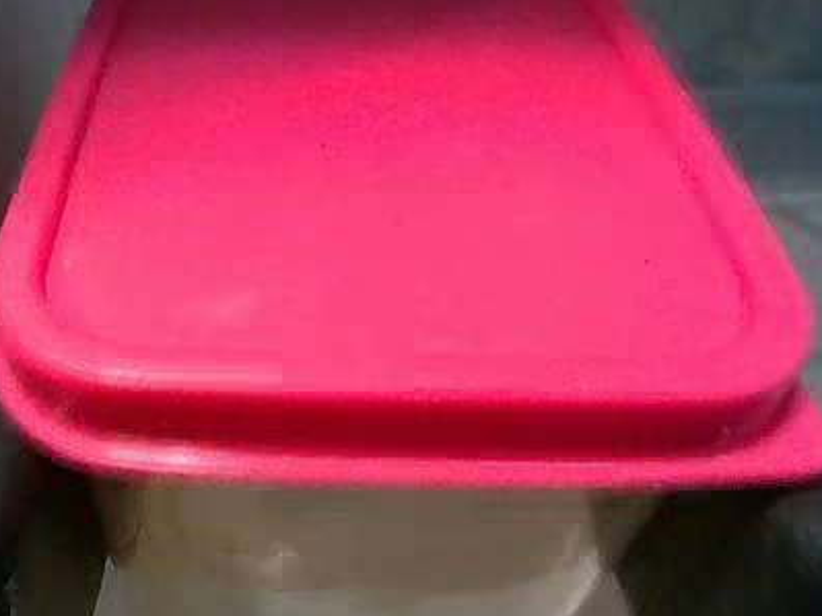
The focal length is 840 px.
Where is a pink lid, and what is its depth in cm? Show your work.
Position in the image: (375, 211)
Endpoints: (21, 184), (752, 197)
Apparent size = sqrt((752 - 21)^2 + (197 - 184)^2) = 731 px
Actual size ≈ 6.1 cm
Distance = focal length * actual size / apparent size = 840 * 6.1 / 731 = 7.0 cm
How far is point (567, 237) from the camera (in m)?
0.066
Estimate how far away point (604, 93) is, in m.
0.081
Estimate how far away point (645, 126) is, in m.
0.078
